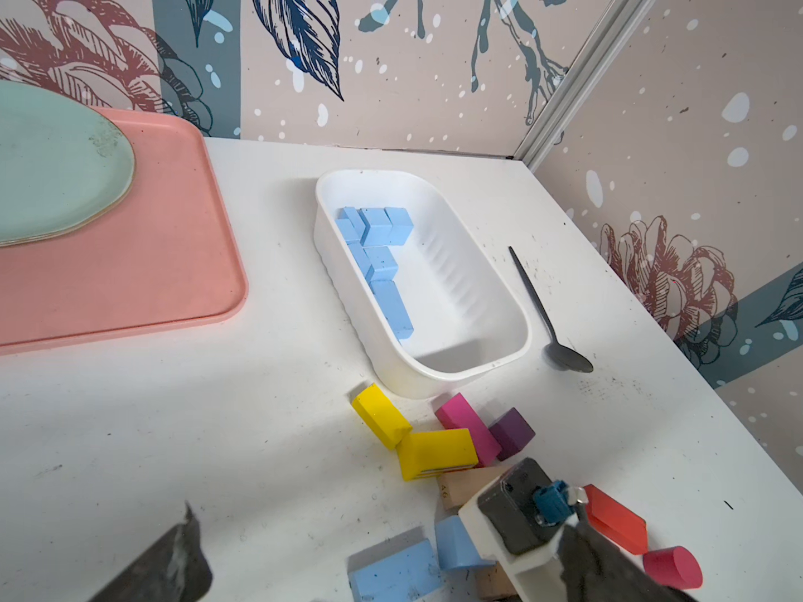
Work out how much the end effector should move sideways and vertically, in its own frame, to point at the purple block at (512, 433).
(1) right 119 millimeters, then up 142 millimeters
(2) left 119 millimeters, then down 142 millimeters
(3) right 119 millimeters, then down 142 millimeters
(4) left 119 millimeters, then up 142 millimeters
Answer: (3)
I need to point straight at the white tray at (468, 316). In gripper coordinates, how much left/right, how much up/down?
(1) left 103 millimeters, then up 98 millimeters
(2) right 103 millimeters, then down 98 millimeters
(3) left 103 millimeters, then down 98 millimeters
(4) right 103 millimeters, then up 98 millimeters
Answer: (2)
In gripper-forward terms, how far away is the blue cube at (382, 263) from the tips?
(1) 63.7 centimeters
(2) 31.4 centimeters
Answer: (2)
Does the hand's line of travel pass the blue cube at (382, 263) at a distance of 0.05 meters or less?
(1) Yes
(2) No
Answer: (1)
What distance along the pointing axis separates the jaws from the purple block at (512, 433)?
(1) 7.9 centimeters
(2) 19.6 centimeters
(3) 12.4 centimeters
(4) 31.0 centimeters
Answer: (2)
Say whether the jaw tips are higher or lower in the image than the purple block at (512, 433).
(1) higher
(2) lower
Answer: (2)
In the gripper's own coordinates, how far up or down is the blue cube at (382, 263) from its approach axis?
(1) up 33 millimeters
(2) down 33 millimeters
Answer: (2)
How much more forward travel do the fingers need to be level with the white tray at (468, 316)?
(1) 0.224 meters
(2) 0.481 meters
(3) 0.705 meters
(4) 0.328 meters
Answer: (4)
